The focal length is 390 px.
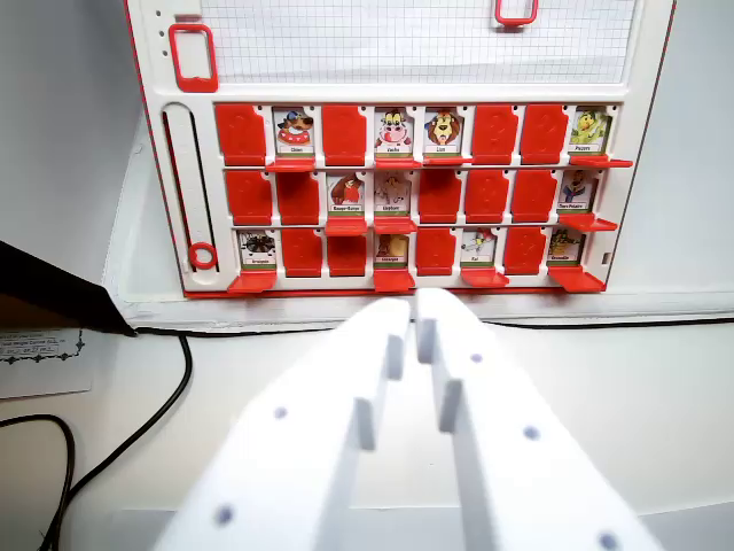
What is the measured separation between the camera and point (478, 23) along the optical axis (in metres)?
0.234

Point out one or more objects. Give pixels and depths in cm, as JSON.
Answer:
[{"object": "board", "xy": [401, 195], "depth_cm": 27.7}]

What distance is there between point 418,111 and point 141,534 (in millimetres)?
313

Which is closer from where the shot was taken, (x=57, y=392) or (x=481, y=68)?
(x=481, y=68)

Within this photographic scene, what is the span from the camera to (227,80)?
24.0 centimetres

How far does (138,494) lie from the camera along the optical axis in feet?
0.828

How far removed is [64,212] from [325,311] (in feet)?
0.611

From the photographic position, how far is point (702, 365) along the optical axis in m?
0.301

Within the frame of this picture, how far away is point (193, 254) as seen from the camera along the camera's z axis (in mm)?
280

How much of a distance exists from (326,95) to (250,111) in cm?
4.8

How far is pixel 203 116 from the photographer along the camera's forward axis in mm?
245

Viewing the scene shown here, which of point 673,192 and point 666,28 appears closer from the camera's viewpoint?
point 666,28

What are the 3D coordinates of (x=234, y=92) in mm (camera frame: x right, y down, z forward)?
(-81, -102, 241)

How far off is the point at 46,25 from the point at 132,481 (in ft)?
0.968

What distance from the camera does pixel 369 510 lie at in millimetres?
255

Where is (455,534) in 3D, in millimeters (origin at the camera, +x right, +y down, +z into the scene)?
(54, 170, 248)

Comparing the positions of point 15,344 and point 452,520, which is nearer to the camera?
point 452,520

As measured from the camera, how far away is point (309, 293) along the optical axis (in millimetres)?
294
